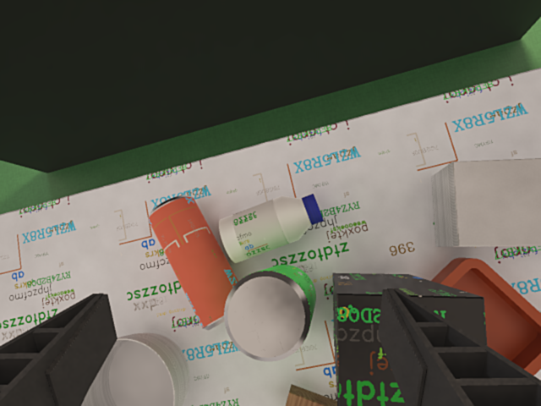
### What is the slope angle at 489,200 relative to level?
0 deg

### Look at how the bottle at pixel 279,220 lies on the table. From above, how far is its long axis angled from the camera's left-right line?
20 deg

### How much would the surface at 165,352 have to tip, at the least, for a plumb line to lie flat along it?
3 deg

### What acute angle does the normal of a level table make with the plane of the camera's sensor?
78 deg

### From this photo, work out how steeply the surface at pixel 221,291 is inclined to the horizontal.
31 deg

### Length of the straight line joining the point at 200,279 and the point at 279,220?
0.095 meters

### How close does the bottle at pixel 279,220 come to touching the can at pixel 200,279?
0.007 meters

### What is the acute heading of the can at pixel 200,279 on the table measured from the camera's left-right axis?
60 deg

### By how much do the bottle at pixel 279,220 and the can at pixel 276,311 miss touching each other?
0.016 meters

